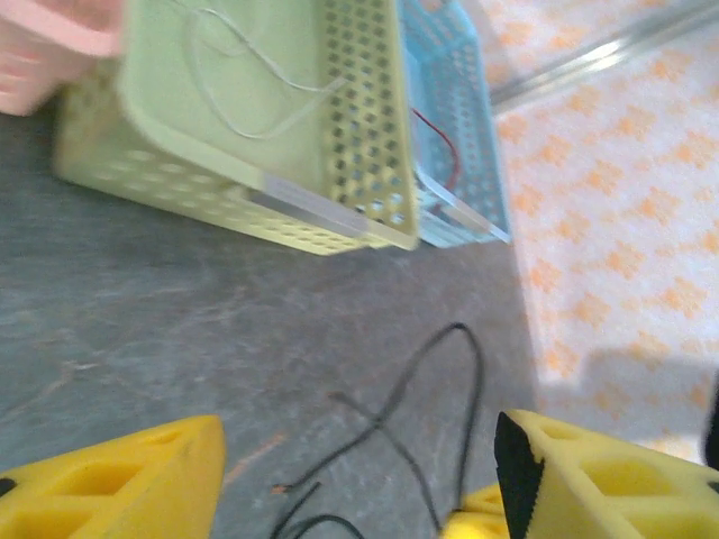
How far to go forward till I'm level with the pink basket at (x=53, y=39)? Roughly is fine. about 86 millimetres
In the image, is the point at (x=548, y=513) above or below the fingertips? below
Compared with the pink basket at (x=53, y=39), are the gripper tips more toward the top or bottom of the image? bottom
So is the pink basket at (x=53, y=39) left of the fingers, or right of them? left
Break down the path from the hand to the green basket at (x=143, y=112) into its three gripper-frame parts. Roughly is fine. left by 77 millimetres; up by 55 millimetres; forward by 92 millimetres
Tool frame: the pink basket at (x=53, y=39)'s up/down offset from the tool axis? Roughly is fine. up by 77 millimetres
